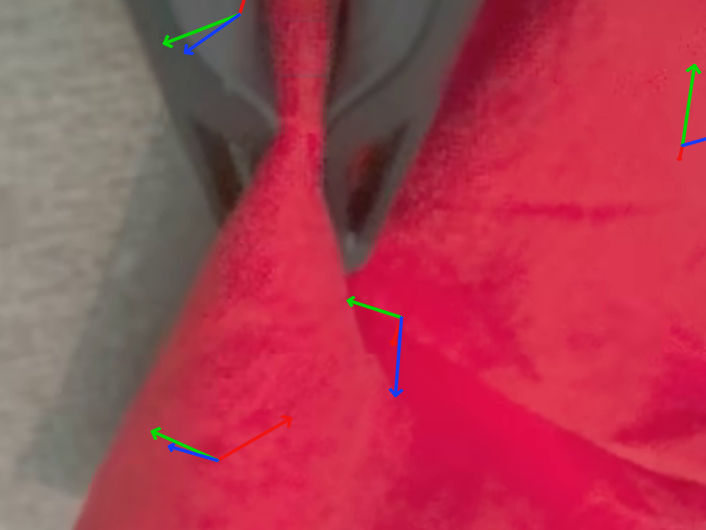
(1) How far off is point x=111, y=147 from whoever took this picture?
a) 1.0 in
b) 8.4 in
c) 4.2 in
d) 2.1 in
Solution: c) 4.2 in
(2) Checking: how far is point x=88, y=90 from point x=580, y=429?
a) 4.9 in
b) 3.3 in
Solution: b) 3.3 in
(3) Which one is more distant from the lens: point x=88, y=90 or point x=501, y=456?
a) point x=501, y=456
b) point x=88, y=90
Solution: a) point x=501, y=456
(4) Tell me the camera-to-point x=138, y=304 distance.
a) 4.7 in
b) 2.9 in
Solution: a) 4.7 in
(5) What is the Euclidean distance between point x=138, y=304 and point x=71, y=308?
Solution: 0.4 in
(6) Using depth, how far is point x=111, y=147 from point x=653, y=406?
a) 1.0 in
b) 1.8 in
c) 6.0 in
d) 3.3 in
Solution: d) 3.3 in
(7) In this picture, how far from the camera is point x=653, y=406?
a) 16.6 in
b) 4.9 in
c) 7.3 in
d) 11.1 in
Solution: b) 4.9 in
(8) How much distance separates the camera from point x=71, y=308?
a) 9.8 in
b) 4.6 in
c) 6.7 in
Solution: b) 4.6 in
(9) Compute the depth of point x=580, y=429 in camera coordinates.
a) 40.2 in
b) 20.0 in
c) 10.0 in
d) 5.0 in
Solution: d) 5.0 in
